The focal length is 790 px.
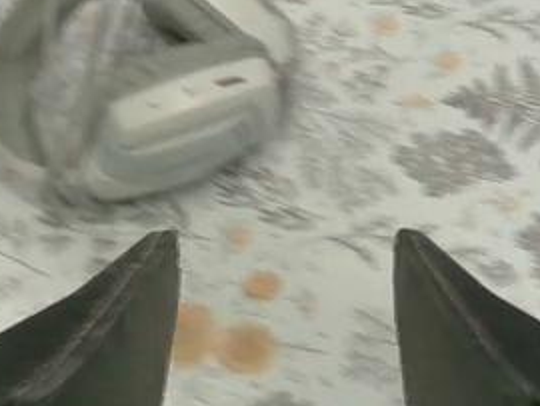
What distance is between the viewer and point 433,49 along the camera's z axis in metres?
0.55

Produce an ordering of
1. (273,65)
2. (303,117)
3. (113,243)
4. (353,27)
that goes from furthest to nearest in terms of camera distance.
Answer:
(353,27)
(303,117)
(113,243)
(273,65)

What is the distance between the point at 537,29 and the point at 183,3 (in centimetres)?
25.3

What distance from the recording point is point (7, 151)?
494 mm

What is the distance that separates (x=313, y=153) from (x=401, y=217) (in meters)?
0.07

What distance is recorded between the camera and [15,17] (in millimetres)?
519

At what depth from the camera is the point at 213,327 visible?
0.45 metres

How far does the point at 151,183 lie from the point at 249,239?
68mm

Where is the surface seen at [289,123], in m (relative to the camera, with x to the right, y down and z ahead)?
(0.013, -0.055, 0.531)

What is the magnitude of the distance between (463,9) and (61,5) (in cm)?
28.8

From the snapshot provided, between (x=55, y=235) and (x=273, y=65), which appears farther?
(x=55, y=235)

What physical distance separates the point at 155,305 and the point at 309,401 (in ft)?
1.02

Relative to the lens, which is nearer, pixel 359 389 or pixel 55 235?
pixel 359 389

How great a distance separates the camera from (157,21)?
1.652 ft

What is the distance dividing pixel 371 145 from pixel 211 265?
0.427 ft

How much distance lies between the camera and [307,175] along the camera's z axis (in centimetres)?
50.4

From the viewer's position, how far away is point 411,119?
51.8 centimetres

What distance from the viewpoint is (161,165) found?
0.45m

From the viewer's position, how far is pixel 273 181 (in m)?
0.51

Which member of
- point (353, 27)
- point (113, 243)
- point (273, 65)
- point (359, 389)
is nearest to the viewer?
point (359, 389)

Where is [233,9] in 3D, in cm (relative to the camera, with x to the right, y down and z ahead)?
(-2.3, -11.9, 47.4)

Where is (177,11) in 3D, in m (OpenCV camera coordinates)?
(-0.058, -0.119, 0.483)

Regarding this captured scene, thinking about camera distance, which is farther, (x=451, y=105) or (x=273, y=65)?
(x=451, y=105)
